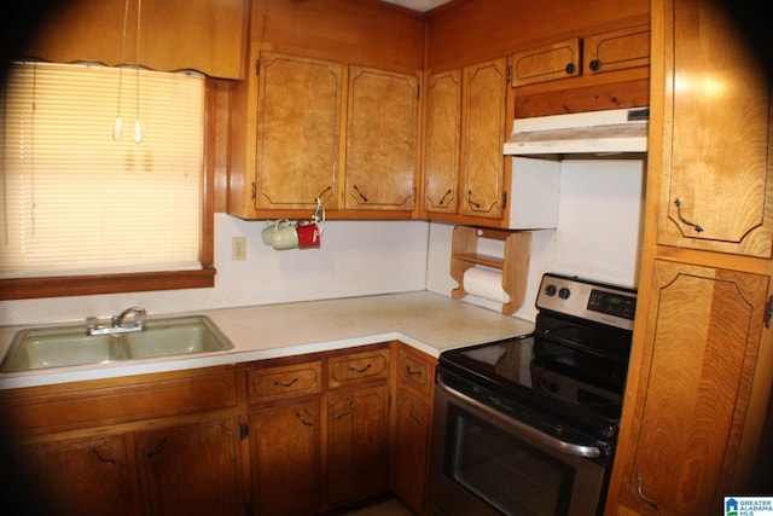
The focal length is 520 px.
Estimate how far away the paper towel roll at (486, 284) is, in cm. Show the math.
Edges: (462, 285), (509, 296)
Physical span ≈ 22.3 cm
Span in pixels = √((509 - 462)² + (296 - 285)²) = 48 px
Distance from the camera = focal length · physical span / span in pixels = 520 · 22.3 / 48 = 241.6 cm
